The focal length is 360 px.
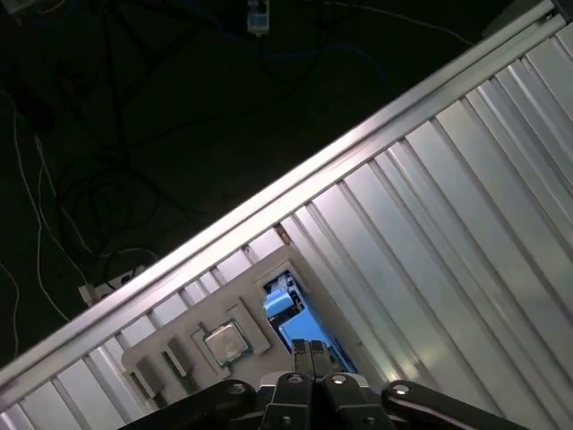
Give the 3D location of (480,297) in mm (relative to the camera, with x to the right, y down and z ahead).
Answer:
(203, 82, 368)

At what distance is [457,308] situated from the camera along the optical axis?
14.47 inches

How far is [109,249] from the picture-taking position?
1.20m

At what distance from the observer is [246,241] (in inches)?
14.45

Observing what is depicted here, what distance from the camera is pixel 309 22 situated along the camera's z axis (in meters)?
1.21

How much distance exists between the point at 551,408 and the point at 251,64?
117.6 cm

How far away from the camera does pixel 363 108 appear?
120.6 cm

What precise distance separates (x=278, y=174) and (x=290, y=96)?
27.0 centimetres

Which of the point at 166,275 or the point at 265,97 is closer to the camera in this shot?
the point at 166,275

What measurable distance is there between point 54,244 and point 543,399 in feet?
4.45

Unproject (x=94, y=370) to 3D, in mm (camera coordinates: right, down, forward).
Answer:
(-199, 156, 362)

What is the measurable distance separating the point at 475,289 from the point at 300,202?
0.20m

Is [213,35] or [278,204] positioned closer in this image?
[278,204]

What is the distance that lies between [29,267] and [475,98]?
4.574ft

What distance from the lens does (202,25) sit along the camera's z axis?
3.925 feet

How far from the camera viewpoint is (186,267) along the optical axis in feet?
1.20

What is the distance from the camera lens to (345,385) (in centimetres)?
10.9

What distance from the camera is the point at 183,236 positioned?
3.919 feet

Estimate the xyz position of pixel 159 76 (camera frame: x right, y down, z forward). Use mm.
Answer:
(-430, -486, 1194)

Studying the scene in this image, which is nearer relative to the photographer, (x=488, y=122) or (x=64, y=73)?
(x=488, y=122)

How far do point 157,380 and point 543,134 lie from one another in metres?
0.47
